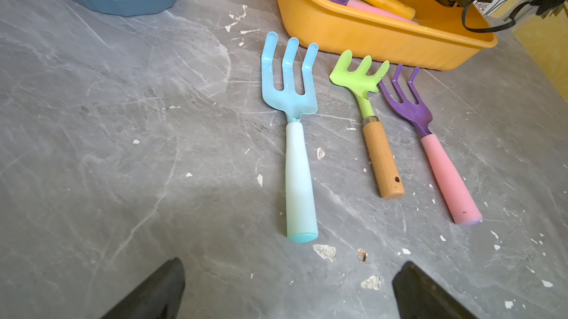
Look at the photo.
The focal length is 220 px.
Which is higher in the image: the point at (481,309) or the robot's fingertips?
the robot's fingertips

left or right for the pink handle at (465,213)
right

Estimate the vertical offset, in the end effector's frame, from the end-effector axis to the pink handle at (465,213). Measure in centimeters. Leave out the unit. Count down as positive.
7.8

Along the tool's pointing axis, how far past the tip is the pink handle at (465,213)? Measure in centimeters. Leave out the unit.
11.9

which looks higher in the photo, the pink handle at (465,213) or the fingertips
the pink handle at (465,213)

